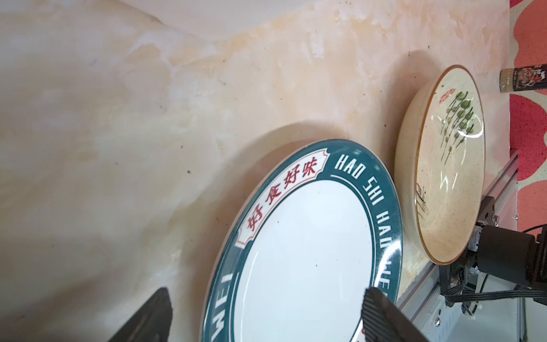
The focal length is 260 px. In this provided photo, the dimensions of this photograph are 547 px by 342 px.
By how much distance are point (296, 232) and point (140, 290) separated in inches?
3.56

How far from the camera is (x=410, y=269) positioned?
285 millimetres

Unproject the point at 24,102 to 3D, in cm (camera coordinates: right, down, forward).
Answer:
(-8.6, -2.2, 8.7)

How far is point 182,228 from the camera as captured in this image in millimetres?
127

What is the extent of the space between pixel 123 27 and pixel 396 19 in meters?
0.223

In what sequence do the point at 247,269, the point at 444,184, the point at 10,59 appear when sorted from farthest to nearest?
1. the point at 444,184
2. the point at 247,269
3. the point at 10,59

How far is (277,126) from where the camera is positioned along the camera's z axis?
0.156 m

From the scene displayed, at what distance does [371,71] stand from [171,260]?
19.2 cm

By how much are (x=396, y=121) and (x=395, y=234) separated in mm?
95

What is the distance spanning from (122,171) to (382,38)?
0.215 meters

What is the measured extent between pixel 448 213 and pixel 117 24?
0.336m

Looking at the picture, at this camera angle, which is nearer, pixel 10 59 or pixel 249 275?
pixel 10 59

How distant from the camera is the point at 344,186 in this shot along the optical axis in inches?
7.37

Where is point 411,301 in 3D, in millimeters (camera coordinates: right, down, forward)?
(148, 130, 292)

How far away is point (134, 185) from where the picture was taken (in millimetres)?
111

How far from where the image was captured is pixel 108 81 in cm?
10.1

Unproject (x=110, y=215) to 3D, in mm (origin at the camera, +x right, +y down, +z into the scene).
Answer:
(-67, 17, 107)

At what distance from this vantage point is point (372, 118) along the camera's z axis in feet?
0.714

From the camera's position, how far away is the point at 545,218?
564mm

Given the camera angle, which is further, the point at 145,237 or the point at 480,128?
the point at 480,128

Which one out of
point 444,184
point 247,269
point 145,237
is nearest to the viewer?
point 145,237

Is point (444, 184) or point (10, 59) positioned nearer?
point (10, 59)

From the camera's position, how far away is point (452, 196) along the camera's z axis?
0.301 m
